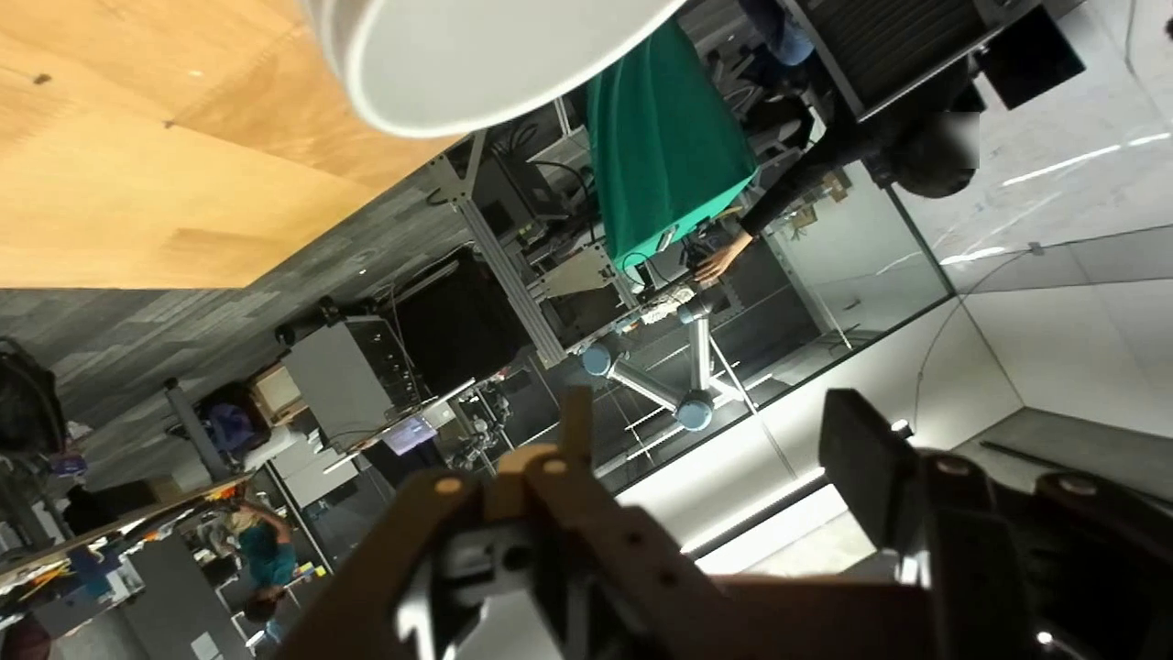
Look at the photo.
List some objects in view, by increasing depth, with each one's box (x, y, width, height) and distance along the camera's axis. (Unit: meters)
white bowl: [302, 0, 383, 138]; 0.133 m
black backpack: [0, 337, 68, 118]; 2.206 m
green cloth: [587, 20, 170, 249]; 2.212 m

